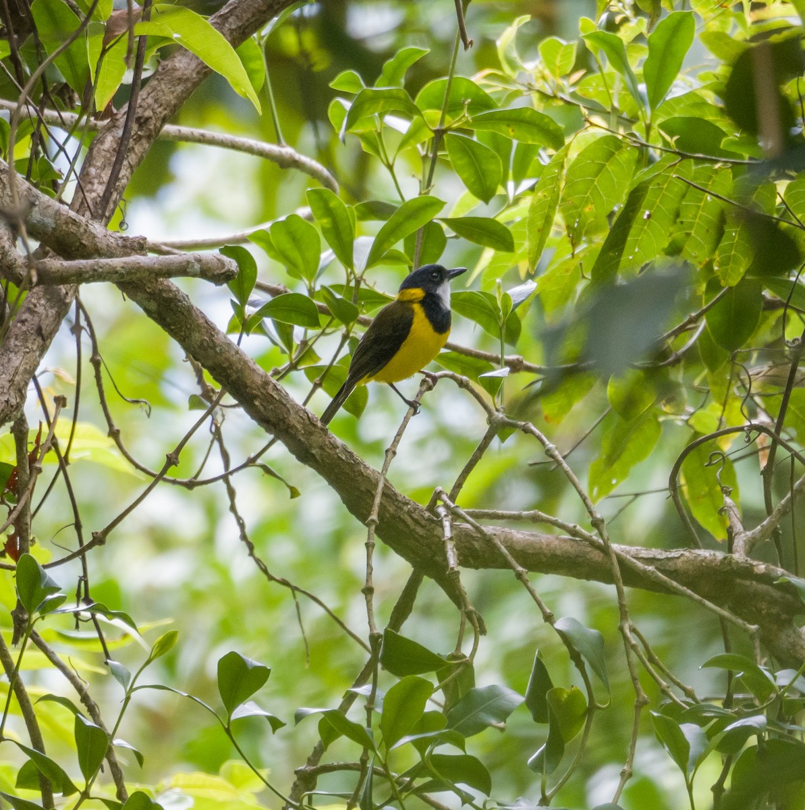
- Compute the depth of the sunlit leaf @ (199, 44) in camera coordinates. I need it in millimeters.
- Looks like 915 mm.
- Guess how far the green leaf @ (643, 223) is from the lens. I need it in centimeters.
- About 93.1 cm.
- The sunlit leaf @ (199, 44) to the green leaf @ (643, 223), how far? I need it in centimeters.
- That's roughly 35.7 cm.
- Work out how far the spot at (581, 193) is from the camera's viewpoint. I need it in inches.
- The depth is 40.3 in.
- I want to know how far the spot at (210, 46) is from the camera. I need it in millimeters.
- 916 mm, roughly.
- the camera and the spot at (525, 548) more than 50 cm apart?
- Yes
